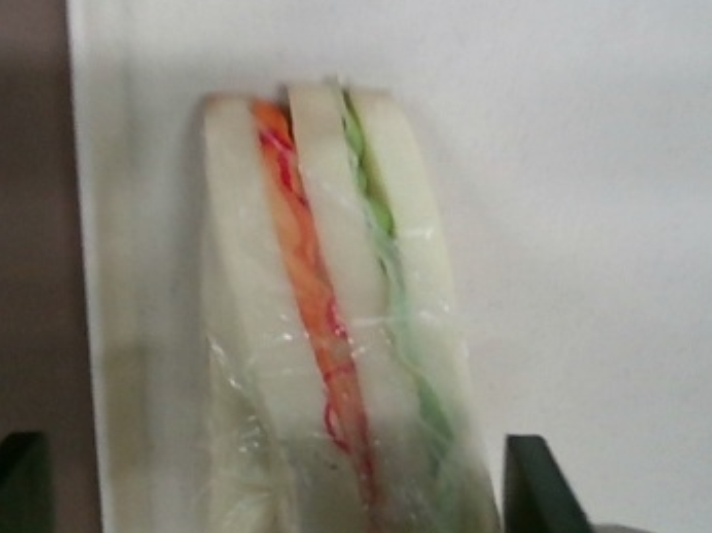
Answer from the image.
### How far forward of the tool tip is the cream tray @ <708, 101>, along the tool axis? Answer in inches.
2.3

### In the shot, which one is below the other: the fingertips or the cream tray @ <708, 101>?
the fingertips

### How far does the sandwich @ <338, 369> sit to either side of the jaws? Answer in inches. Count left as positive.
-0.4

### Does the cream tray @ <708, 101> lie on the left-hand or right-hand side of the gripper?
right

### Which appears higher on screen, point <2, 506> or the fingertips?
the fingertips

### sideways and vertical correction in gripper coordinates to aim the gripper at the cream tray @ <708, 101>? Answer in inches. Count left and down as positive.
(-4.3, -2.7)

